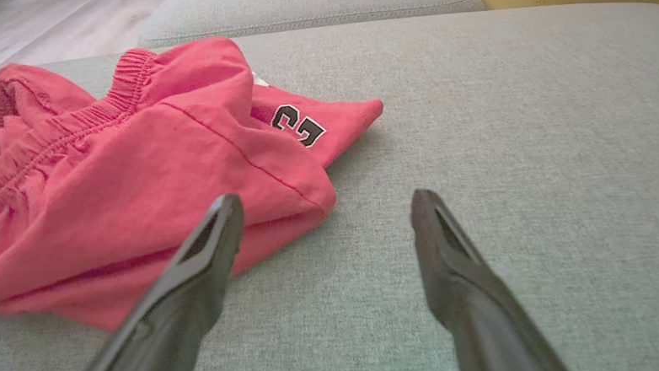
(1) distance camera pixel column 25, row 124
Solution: Roughly 19.9 cm.
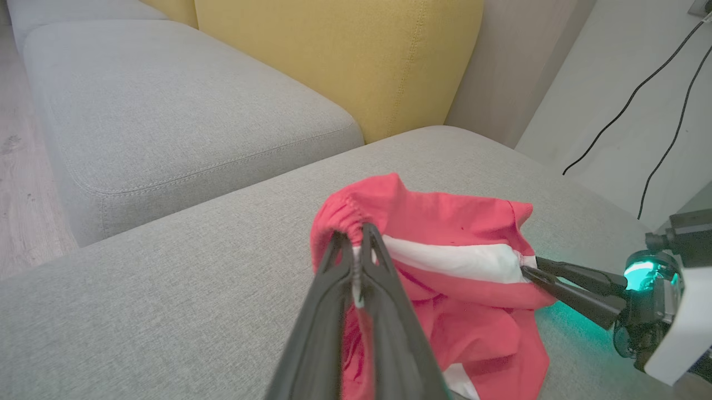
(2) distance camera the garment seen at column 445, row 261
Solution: Roughly 16.8 cm.
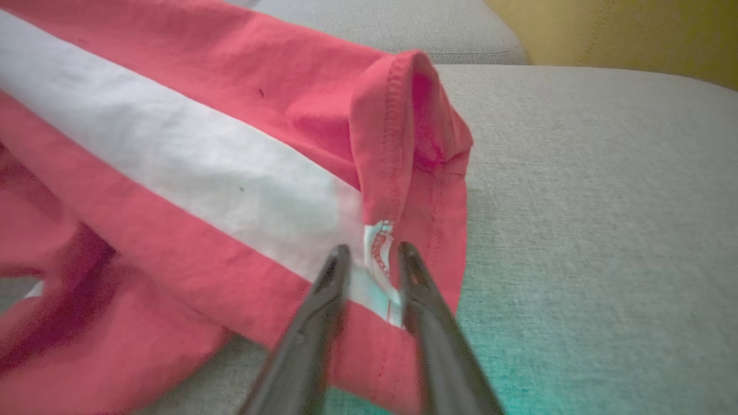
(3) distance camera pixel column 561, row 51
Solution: Roughly 42.9 cm.
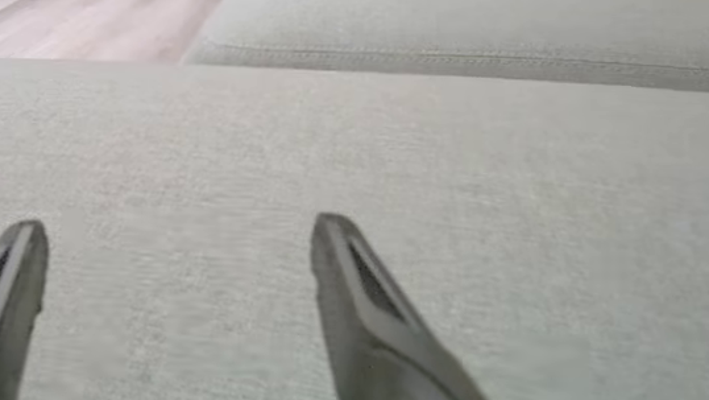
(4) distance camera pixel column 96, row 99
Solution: Roughly 39.2 cm.
